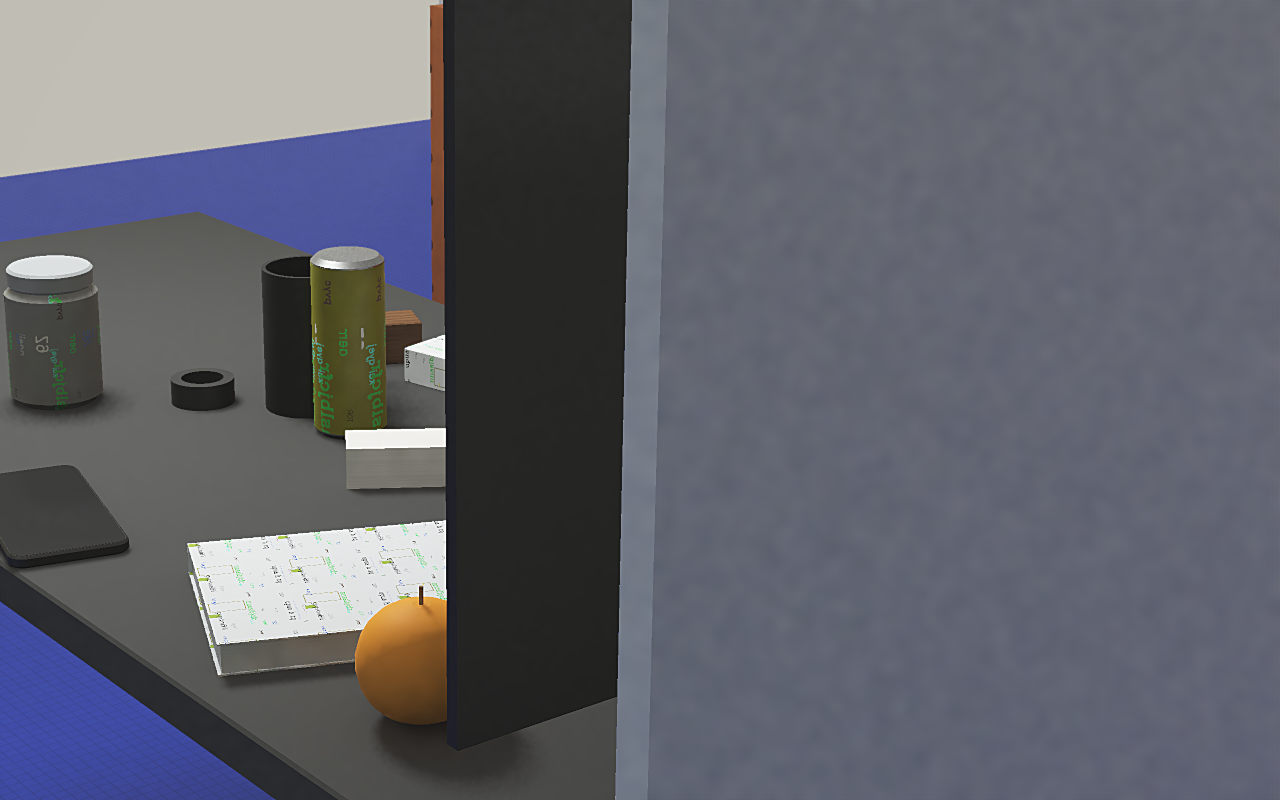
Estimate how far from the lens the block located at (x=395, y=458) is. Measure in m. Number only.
1.51
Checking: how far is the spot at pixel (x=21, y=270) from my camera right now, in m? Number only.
1.64
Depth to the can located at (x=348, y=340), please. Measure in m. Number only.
1.58
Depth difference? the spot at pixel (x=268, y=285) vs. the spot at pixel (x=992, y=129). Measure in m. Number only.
0.71
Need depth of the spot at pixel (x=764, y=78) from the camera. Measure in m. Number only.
0.83
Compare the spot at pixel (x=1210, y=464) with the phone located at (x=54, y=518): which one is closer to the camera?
spot at pixel (x=1210, y=464)
